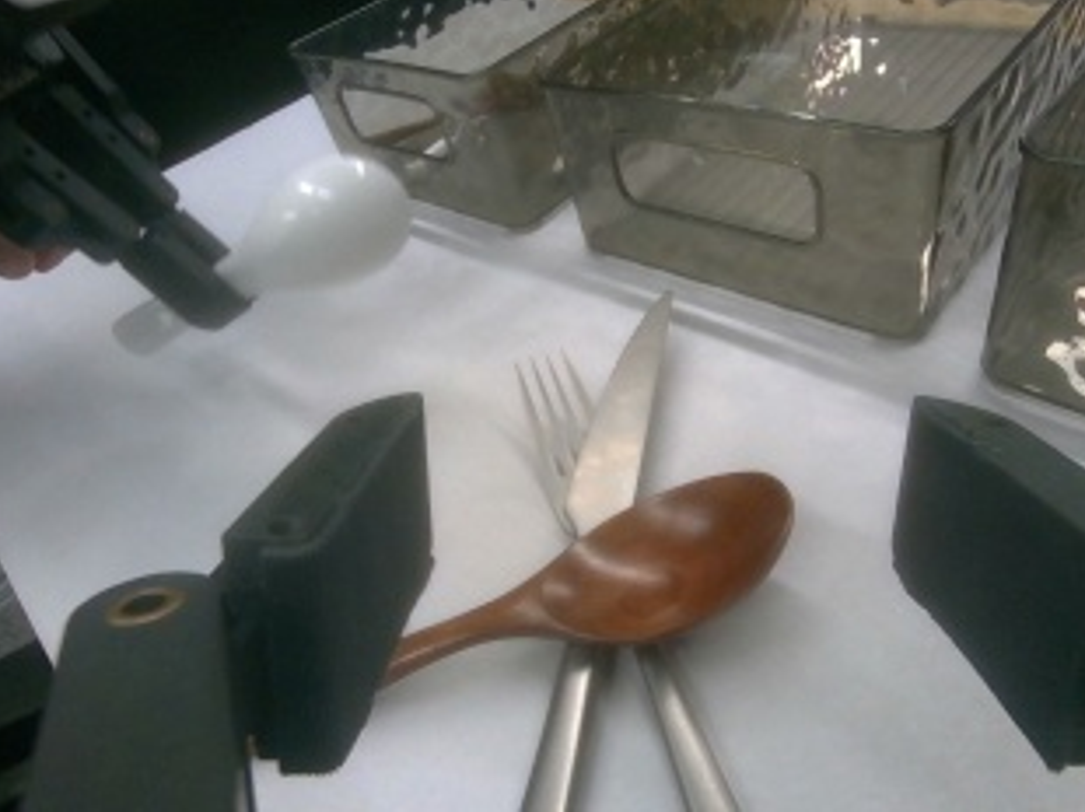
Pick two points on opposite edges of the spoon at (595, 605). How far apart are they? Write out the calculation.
True size ~ 2.6 cm
Edge pixels: (567, 549), (614, 643)
Apparent size = sqrt((614 - 567)**2 + (643 - 549)**2) = 105 px
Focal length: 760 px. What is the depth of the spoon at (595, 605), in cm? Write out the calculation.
Depth = focal length * true size / apparent size = 760 * 2.6 / 105 = 18.8 cm
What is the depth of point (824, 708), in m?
0.176
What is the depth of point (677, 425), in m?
0.250
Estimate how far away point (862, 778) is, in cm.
16.4
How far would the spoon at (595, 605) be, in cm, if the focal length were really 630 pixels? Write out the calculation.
Depth = focal length * true size / apparent size = 630 * 2.6 / 105 = 15.6 cm
